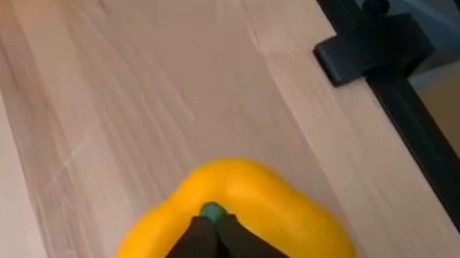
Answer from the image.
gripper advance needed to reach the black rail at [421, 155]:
9.7 centimeters.
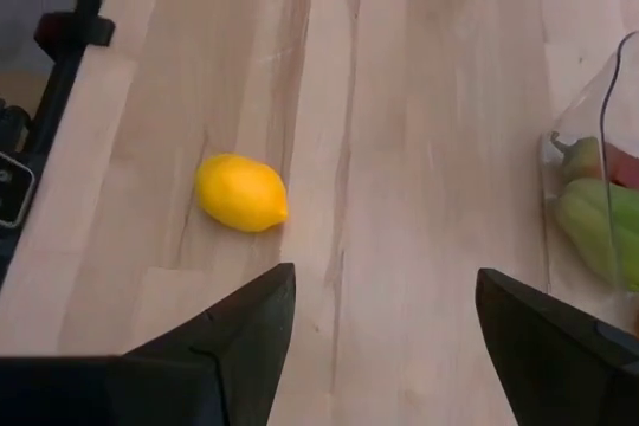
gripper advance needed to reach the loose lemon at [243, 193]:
14.7 centimeters.
